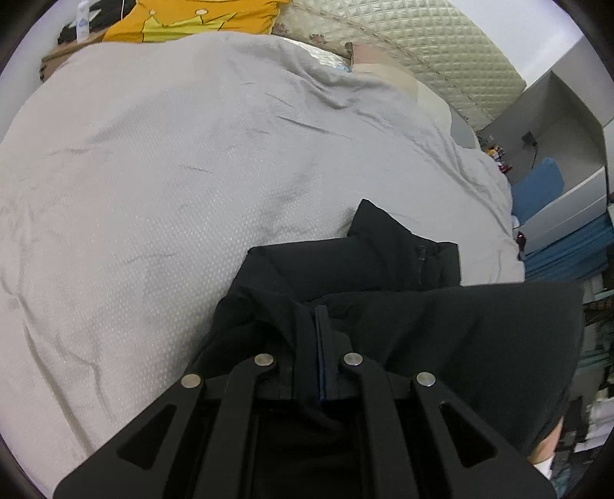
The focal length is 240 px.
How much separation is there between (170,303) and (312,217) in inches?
8.38

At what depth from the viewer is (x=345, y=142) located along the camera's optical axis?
1.340ft

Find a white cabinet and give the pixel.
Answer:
(567, 153)

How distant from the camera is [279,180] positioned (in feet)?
1.052

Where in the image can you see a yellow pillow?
(191,19)

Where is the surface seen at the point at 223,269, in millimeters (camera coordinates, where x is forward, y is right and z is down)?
(249, -89, 17)

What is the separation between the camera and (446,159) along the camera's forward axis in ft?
1.719

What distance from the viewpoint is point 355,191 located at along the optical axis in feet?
1.224

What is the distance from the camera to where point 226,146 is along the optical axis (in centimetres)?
30.1

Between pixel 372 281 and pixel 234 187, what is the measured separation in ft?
0.677

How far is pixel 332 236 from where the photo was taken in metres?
0.327

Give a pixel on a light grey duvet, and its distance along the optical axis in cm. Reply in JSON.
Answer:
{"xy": [172, 172], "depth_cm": 26.0}

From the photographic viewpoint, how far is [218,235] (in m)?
0.261

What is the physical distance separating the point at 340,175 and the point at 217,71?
303 millimetres

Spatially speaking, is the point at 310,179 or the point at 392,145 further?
the point at 392,145

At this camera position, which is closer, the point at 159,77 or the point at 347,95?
the point at 159,77

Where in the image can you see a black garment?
[422,307]

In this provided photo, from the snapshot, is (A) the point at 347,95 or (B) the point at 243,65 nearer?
(B) the point at 243,65

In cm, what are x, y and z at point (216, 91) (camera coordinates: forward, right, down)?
(30.8, -14.8, -27.4)

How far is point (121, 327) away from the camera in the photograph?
0.186 meters

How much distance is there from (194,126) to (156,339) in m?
0.292

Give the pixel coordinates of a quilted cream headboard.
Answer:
[441,50]
